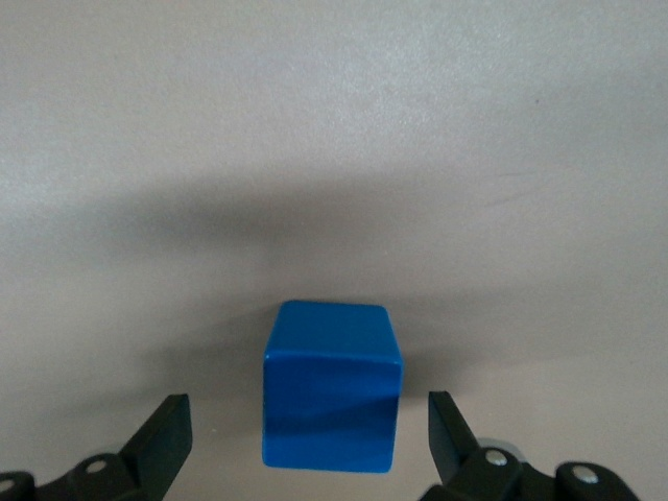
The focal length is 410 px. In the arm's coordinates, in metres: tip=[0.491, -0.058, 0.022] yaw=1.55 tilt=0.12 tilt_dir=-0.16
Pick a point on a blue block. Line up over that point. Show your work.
Blue block: at (332, 384)
Going straight down, the gripper lands at: (309, 399)
Error right in the image: about 0.010 m
Error up in the image: about 0.017 m
Image right, in the arm's axes = (cos(yaw), sin(yaw)) = (cos(1.55), sin(1.55)) = (0.021, 1.000)
Image up, in the arm's axes = (-sin(yaw), cos(yaw)) = (-1.000, 0.021)
Move = error right * image right + error up * image up = 0.010 * (0.021, 1.000) + 0.017 * (-1.000, 0.021) = (-0.017, 0.010) m
Goal = tip + move = (0.491, -0.058) + (-0.017, 0.010) = (0.474, -0.048) m
Length of the move = sqrt((-0.017)^2 + 0.010^2) = 0.01972 m
Lined up to begin with (within 0.02 m)? 0.01972 < 0.02, so yes
